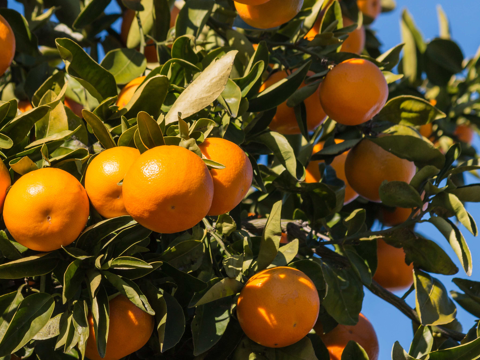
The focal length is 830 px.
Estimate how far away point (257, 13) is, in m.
0.842
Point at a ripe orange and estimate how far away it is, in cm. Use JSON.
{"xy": [167, 189], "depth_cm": 62.5}
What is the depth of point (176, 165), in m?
0.636
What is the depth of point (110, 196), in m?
0.674
